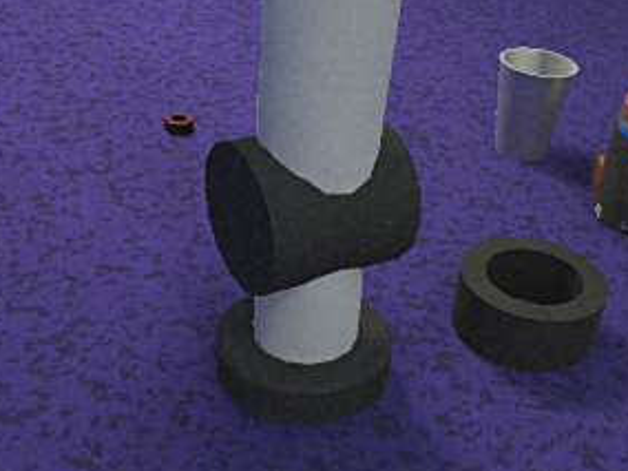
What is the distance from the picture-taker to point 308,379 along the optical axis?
537 mm

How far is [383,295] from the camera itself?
0.682 meters

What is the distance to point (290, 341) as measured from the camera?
0.543 meters

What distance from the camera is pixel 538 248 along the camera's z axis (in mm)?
665

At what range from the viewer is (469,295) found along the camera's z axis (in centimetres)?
61.3

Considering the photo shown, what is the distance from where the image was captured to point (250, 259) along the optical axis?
50.3 centimetres

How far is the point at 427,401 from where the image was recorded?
57.5cm
